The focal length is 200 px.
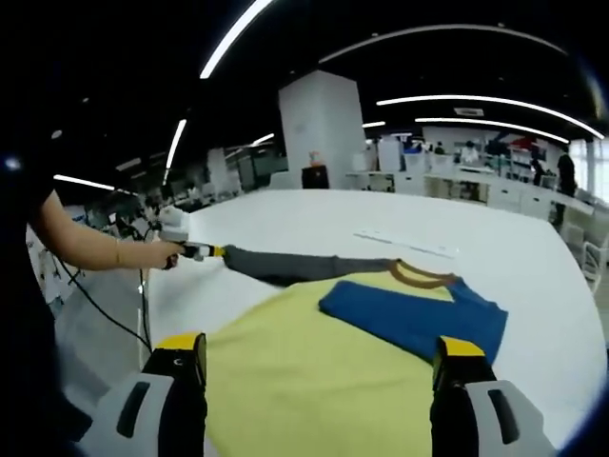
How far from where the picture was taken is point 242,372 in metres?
0.208

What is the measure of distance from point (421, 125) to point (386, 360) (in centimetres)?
693.2

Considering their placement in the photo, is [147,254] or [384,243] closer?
[147,254]

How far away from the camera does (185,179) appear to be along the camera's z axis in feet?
13.592

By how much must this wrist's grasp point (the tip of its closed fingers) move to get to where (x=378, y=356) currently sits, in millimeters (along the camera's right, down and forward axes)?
(64, 79, 81)

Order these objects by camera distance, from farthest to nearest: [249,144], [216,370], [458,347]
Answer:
[249,144]
[216,370]
[458,347]

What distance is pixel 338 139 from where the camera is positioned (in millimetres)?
2821

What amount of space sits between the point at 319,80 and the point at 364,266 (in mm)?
3186

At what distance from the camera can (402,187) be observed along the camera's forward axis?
85.95 inches

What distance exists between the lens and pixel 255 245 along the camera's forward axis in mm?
602

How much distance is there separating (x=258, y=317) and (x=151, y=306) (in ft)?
0.994

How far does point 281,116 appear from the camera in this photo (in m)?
3.177

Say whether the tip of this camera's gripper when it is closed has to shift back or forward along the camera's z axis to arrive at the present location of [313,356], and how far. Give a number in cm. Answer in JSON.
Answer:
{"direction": "forward", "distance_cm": 9.8}

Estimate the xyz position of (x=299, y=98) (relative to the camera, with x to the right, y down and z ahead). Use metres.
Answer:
(-0.269, -2.388, 2.651)

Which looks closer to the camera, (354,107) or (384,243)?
(384,243)

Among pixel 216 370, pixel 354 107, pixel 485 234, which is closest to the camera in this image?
pixel 216 370

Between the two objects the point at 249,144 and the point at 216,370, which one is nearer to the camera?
the point at 216,370

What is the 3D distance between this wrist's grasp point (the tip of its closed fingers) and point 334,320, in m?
0.162

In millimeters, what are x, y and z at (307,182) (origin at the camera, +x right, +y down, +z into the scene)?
(-116, -922, 2866)

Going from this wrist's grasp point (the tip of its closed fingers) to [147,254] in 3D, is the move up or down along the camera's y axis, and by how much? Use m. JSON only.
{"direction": "up", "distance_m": 0.038}

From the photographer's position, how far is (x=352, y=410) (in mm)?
151

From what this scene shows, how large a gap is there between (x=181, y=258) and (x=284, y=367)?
22.93 inches

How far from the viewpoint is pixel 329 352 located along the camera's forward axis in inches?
8.98

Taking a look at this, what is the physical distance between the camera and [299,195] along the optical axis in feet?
4.280

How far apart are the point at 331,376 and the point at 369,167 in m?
2.704

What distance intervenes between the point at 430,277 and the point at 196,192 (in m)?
5.370

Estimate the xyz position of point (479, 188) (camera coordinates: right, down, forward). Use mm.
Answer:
(3675, -1286, 3312)
